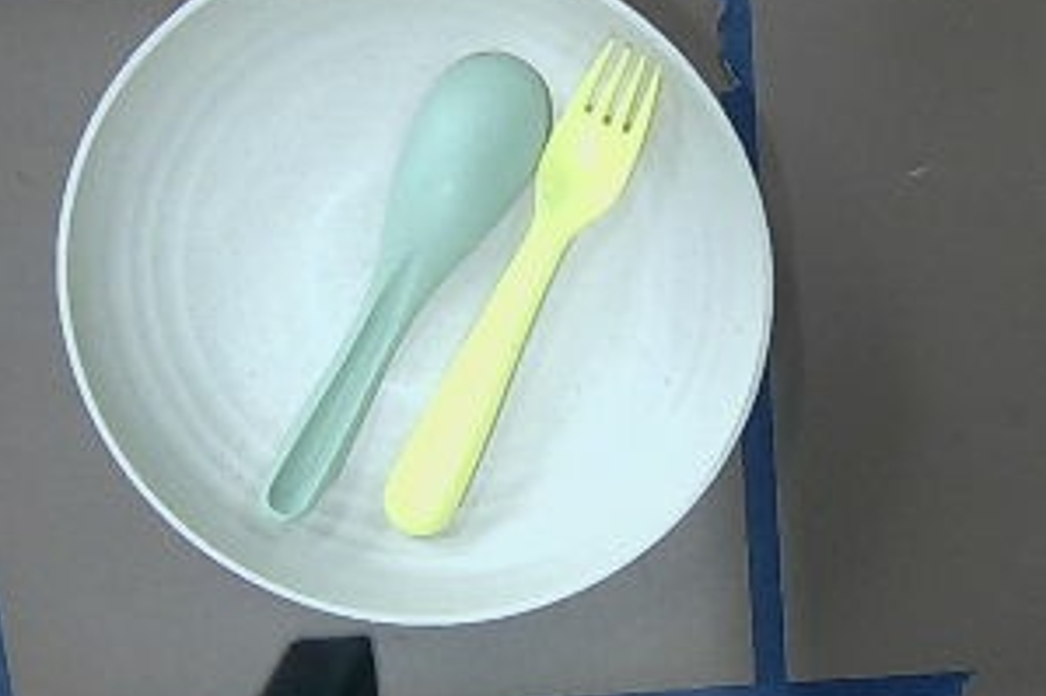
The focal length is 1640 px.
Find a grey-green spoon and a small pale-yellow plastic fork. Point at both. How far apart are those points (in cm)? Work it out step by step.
Grey-green spoon: at (477, 141), depth: about 46.4 cm
Small pale-yellow plastic fork: at (599, 134), depth: about 46.8 cm
Offset in the image plane: about 3.4 cm
Depth offset = 46.8 - 46.4 = 0.4 cm
Distance = sqrt(offset in the image plane^2 + depth offset^2) = sqrt(3.4^2 + 0.4^2) = 3.4 cm
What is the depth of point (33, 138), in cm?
47.5
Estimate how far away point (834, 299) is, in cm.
49.2
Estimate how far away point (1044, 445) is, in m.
0.501
